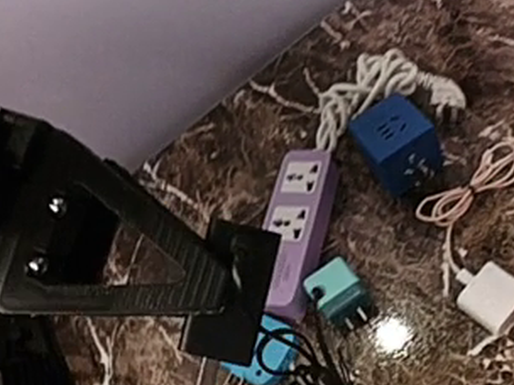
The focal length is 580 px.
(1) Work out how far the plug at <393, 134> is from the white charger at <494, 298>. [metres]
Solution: ~0.16 metres
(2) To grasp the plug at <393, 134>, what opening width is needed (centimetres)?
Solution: ~6 centimetres
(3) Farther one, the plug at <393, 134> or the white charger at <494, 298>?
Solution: The plug
